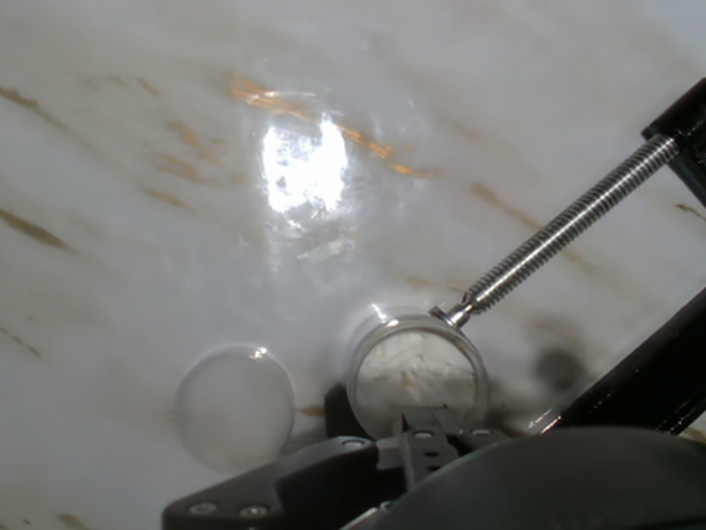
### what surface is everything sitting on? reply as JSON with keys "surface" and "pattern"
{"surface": "glossy white countertop", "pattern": "marble-look with brown and gold veins"}

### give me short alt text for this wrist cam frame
Gripper at a clear round container, seen from above

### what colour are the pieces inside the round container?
The pieces inside it are off-white.

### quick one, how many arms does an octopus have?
An octopus has eight arms.

### At what distance from the camera does the lid at [236, 405] appear (millimetres)? Format: JSON
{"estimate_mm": 373}

